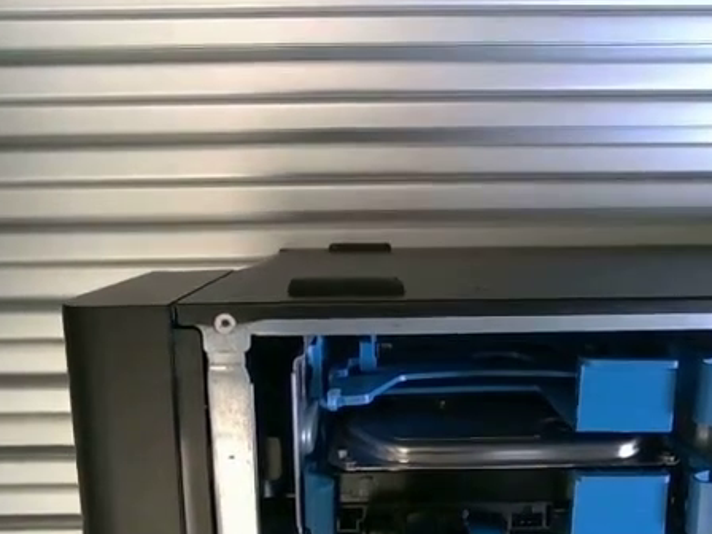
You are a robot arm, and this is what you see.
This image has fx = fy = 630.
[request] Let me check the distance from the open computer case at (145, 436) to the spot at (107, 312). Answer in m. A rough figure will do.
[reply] About 0.03 meters, straight-line.
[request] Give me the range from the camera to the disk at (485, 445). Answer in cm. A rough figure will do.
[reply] That's 17 centimeters.
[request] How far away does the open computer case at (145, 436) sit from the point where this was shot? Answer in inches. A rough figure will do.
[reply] The open computer case at (145, 436) sits about 6 inches away.
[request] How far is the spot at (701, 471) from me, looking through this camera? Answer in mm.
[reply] 167 millimeters.
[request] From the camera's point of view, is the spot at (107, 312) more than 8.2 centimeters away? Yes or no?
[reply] Yes
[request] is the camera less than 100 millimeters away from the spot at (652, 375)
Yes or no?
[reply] No
